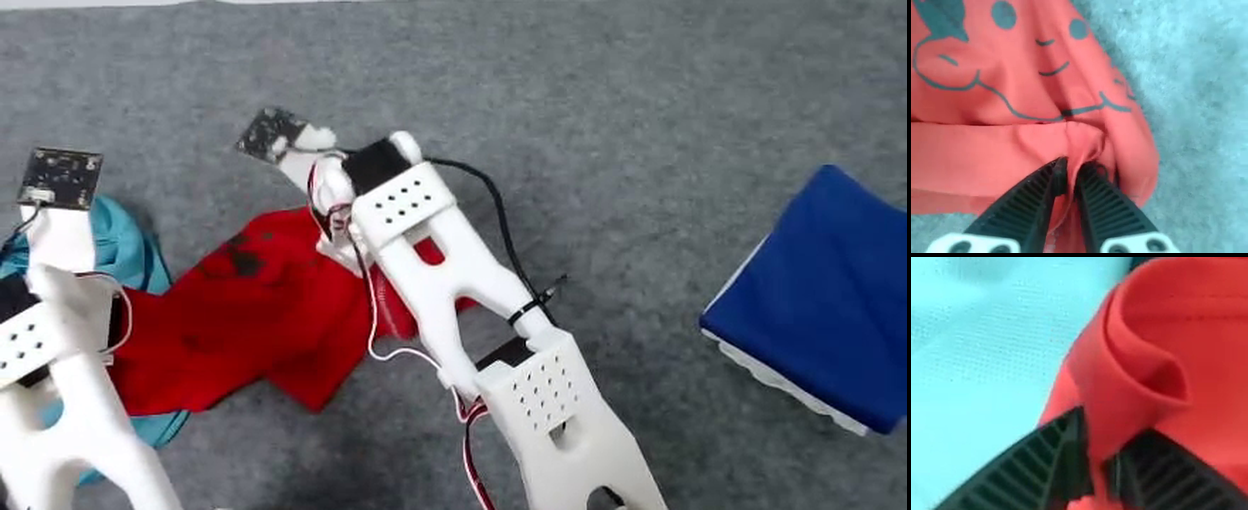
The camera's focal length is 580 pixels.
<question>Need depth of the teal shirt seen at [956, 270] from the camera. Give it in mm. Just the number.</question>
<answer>170</answer>
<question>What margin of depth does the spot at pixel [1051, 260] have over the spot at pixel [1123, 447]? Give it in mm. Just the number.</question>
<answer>51</answer>
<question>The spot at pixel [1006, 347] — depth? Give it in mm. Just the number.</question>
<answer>173</answer>
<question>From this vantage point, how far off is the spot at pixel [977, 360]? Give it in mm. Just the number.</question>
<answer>173</answer>
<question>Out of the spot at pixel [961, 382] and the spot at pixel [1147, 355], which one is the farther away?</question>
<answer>spot at pixel [961, 382]</answer>
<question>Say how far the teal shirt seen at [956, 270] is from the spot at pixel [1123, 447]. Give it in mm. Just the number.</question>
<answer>81</answer>
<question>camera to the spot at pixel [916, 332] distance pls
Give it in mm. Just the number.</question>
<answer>176</answer>
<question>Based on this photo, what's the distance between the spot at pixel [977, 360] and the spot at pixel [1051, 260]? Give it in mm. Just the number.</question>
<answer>37</answer>
